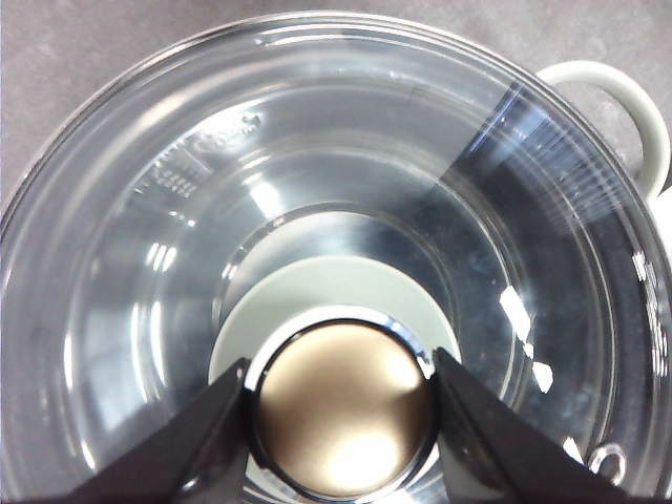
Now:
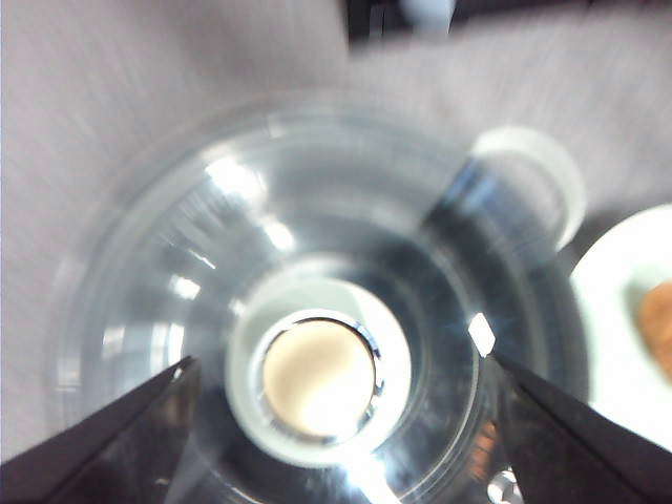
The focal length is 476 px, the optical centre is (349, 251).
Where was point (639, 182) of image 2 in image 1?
out of view
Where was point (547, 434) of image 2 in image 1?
on the gripper
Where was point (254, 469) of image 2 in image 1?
hidden
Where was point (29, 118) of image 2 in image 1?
out of view
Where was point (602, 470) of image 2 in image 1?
on the gripper
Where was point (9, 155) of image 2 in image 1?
out of view
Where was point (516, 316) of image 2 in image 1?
[582, 288]
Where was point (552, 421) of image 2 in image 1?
on the gripper
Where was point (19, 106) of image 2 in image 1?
out of view
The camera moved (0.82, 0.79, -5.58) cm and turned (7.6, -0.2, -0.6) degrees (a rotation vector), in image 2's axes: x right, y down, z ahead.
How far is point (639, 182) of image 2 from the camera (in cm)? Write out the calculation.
Match in image 1: out of view, so can't triangulate
Depth ≈ 38.3 cm
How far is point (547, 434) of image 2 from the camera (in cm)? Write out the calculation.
Match in image 1: it moves with the camera, so can't triangulate
Depth ≈ 9.4 cm
